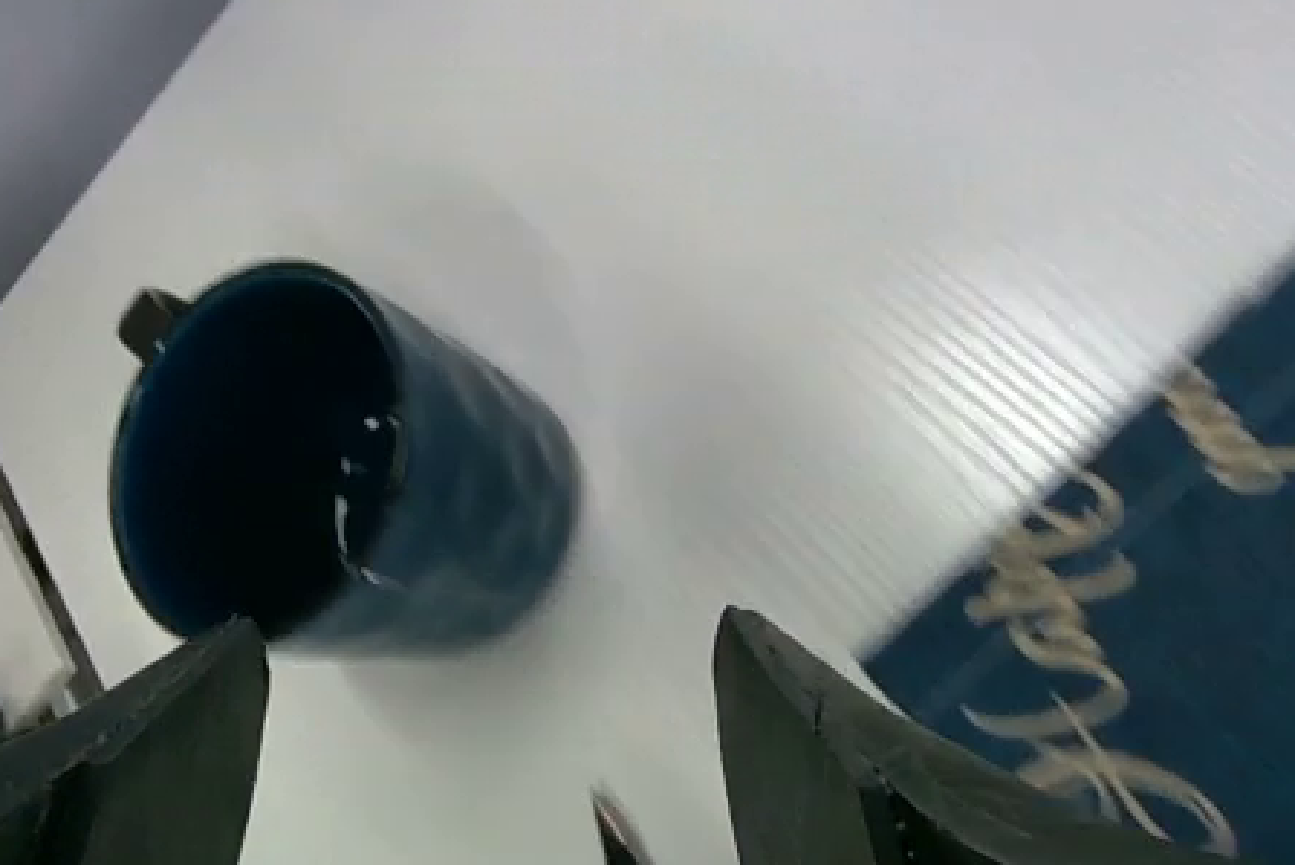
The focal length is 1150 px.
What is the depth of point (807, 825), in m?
0.101
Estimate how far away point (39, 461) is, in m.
0.424
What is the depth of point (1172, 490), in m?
0.231
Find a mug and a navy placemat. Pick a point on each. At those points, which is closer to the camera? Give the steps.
Mug: pixel (333, 481), depth ≈ 32.1 cm
Navy placemat: pixel (1201, 649), depth ≈ 22.4 cm
Comparison: 22.4 < 32.1
Closer to the camera: navy placemat
